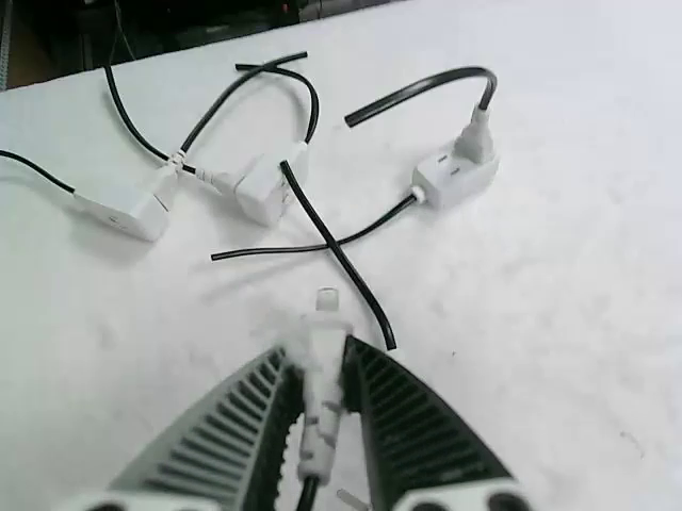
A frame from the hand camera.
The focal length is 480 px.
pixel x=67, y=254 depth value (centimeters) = 26.8
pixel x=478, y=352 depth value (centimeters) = 24.1
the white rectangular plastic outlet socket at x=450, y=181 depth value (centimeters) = 26.5
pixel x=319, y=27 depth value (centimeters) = 33.9
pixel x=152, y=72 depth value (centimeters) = 32.4
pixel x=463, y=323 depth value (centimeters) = 24.7
